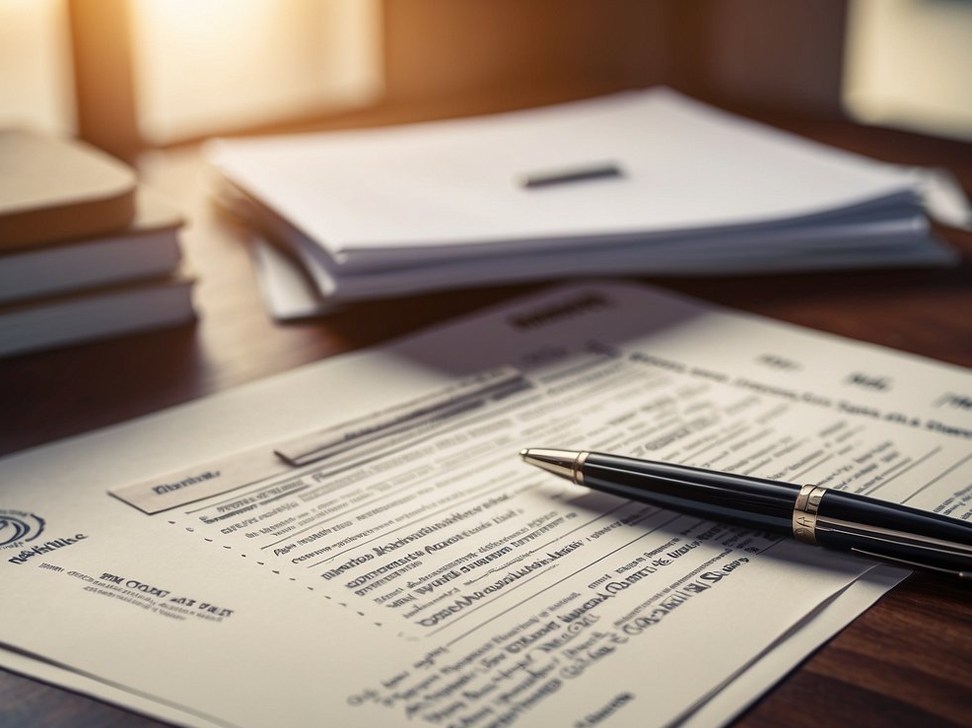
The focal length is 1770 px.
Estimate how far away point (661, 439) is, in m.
0.43
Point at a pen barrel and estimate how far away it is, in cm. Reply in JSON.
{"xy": [694, 492], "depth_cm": 39.0}
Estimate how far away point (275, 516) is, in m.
0.39
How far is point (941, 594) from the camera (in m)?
0.37
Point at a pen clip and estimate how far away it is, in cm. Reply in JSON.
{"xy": [937, 568], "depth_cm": 37.3}
